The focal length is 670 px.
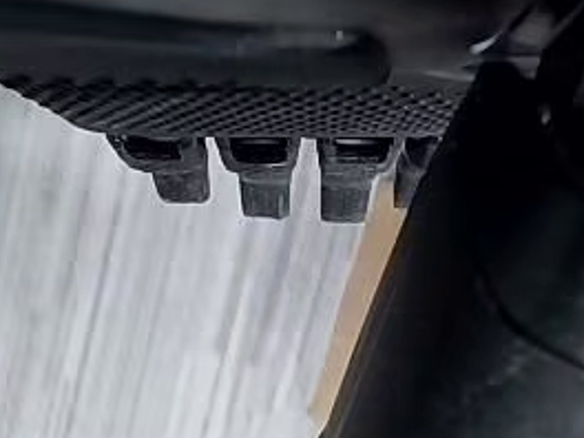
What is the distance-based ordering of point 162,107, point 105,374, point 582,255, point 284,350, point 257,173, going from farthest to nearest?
point 284,350
point 105,374
point 257,173
point 162,107
point 582,255

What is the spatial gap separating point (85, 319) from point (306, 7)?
2.914 feet

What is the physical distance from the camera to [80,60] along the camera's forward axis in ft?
0.22

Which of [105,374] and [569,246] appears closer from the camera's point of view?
[569,246]

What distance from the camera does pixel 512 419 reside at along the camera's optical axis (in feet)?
0.20

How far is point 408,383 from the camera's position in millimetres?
67

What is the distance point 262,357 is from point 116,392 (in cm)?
36.5

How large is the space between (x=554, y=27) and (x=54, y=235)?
80.7cm

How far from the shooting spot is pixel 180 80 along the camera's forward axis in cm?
7.3

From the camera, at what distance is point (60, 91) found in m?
0.09

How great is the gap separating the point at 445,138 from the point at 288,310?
4.111ft

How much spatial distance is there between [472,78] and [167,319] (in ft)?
3.24

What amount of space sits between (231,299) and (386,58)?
109.0 centimetres

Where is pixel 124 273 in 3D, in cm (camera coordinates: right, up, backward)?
(-22.6, -7.6, -92.1)

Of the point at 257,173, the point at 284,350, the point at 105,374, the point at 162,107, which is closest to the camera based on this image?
the point at 162,107

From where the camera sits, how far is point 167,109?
0.317ft

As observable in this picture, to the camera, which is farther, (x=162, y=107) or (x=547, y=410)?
(x=162, y=107)

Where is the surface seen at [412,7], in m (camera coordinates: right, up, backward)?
(0.010, 0.017, -0.056)

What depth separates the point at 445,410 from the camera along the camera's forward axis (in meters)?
0.06

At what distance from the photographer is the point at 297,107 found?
9.3 cm

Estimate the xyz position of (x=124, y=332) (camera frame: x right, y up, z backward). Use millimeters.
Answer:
(-236, -164, -957)

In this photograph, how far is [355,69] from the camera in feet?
0.22
